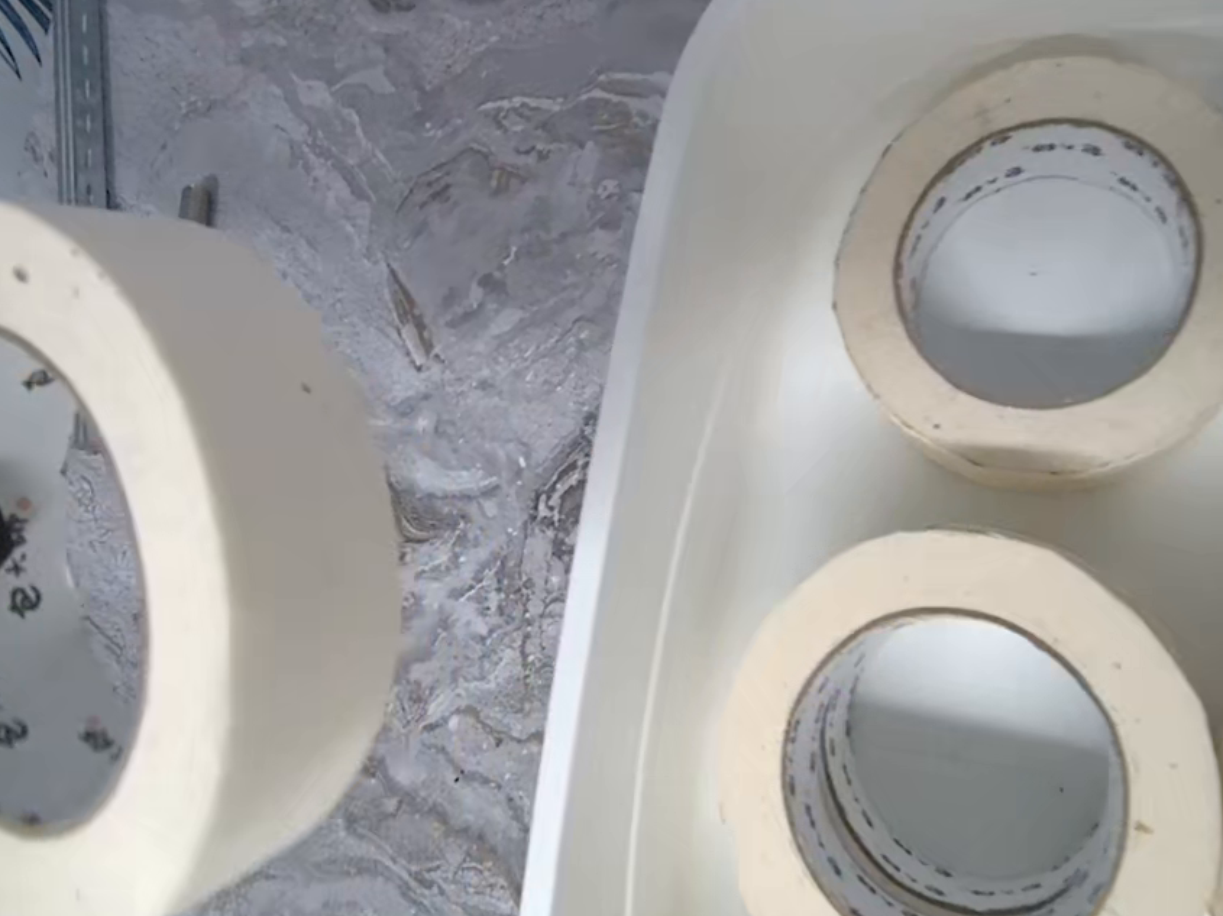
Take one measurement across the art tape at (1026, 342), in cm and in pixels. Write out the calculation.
Actual size ≈ 12.0 cm
Edge pixels: (944, 98), (1173, 443)
Size in pixels = √((1173 − 944)² + (443 − 98)²) = 414 px
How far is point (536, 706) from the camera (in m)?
0.361
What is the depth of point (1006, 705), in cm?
30.2
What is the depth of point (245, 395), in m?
0.157
